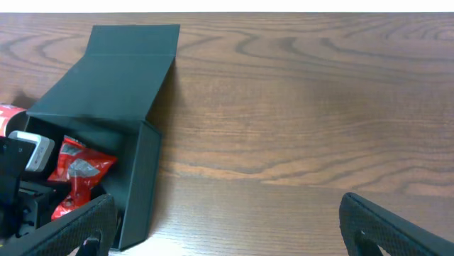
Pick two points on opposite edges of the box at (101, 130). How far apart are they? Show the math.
Actual span ≈ 20.9 cm
Opposite edges: (28, 119), (160, 139)
Apparent span = sqrt((160 - 28)^2 + (139 - 119)^2) = 134 px
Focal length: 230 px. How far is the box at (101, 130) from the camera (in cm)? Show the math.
Depth = focal length * actual span / apparent span = 230 * 20.9 / 134 = 35.9 cm
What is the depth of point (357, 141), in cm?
38.7
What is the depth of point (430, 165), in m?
0.366
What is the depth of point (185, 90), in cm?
44.4
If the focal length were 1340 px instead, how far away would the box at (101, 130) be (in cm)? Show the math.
Depth = focal length * actual span / apparent span = 1340 * 20.9 / 134 = 209.0 cm
